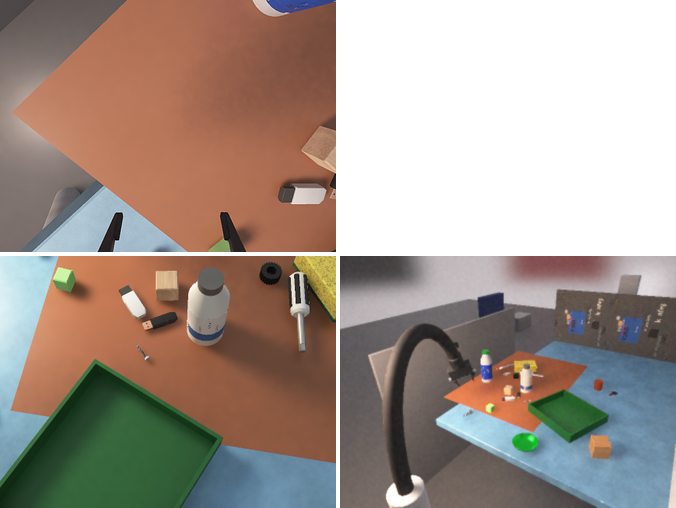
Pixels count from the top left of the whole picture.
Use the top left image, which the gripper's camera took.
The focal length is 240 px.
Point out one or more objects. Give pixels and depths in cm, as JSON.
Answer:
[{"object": "plug", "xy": [302, 193], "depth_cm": 24.9}, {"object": "block", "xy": [322, 148], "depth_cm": 22.7}]

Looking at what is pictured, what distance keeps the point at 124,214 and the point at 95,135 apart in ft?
0.257

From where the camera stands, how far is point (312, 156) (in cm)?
23.3

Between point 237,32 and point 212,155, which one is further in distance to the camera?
point 212,155

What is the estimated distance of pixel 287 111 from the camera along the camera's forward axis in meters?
0.231

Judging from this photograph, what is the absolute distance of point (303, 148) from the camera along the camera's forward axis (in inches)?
9.61

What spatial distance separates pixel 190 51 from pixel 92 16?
27.01 inches

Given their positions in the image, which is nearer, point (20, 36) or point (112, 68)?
point (112, 68)

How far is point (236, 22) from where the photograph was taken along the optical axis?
0.649 feet

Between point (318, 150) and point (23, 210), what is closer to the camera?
point (318, 150)

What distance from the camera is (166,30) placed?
186mm

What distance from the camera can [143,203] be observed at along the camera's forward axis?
22.0 centimetres

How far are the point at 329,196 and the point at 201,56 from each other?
211 mm

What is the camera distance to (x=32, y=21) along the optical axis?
73.0 centimetres

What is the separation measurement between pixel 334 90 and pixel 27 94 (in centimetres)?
82.0

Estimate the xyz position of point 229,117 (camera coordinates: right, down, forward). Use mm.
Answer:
(55, -7, 218)

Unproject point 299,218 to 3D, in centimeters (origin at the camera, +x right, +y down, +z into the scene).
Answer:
(14.7, 10.3, 27.1)

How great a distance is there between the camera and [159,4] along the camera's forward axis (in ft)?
0.593
